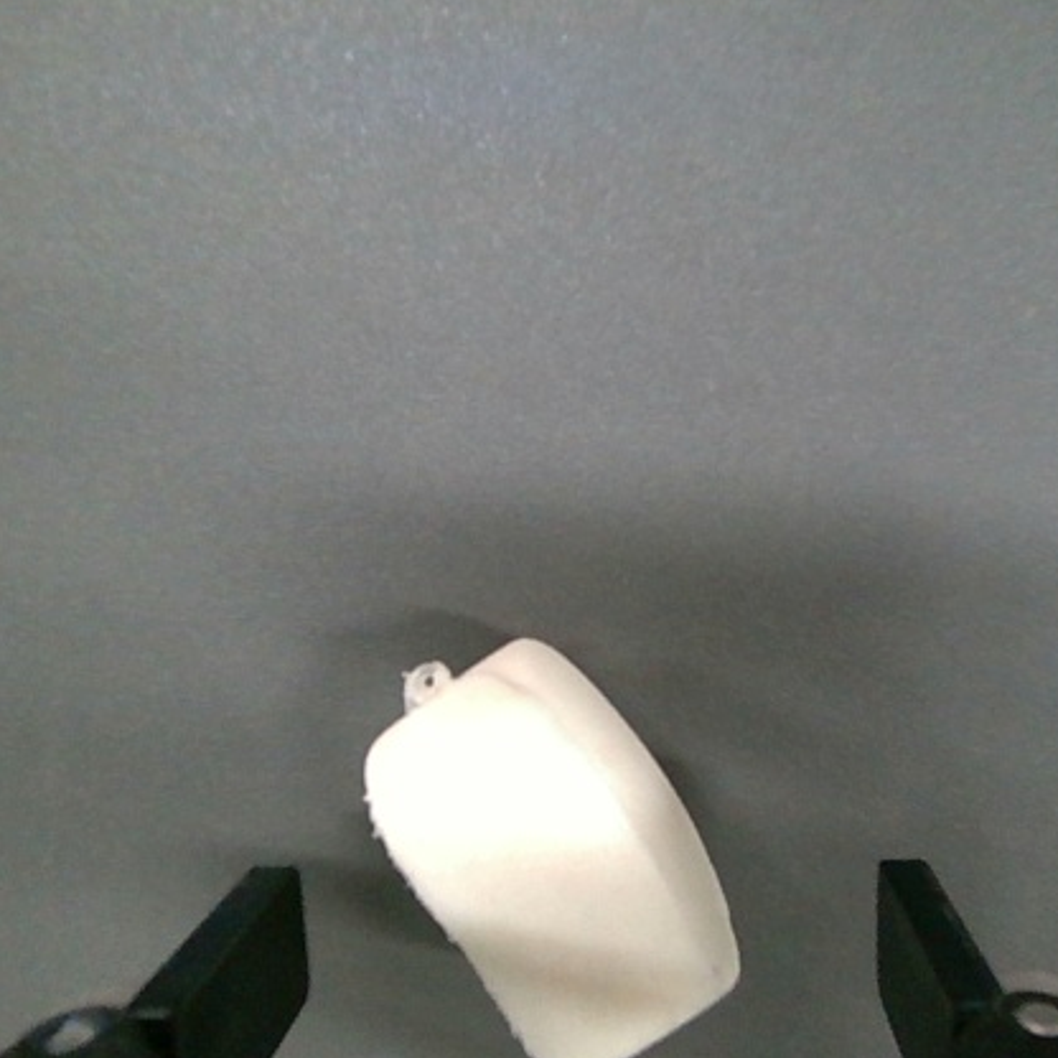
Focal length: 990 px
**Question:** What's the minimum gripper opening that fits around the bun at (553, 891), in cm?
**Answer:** 3.7 cm

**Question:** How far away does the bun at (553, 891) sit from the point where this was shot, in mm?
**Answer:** 133 mm

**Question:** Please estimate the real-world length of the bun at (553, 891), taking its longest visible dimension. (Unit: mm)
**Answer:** 72 mm

